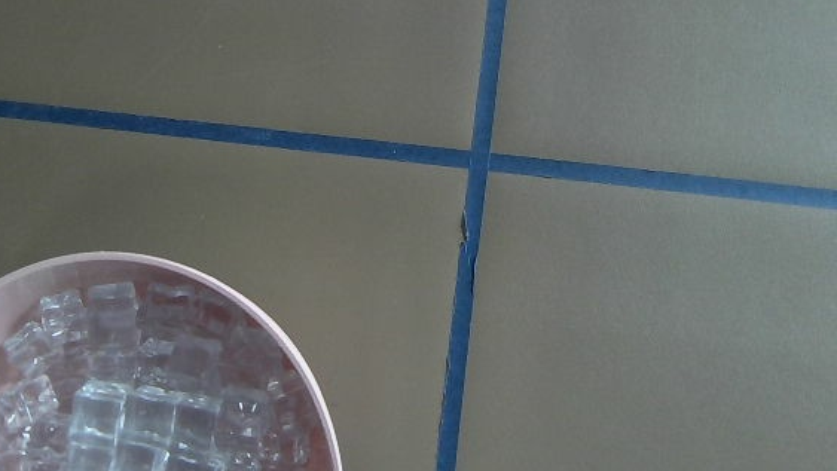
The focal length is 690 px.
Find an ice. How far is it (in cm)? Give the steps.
Location: (147, 409)
Edge pixels: (145, 439), (153, 388)
Size in the image = √((153 - 145)² + (439 - 388)²) = 52 px
Physical size ≈ 2.4 cm
Distance = focal length × physical size / size in the image = 690 × 2.4 / 52 = 31.8 cm
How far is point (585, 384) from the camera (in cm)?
36.2
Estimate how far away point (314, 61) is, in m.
0.389
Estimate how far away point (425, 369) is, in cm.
36.9
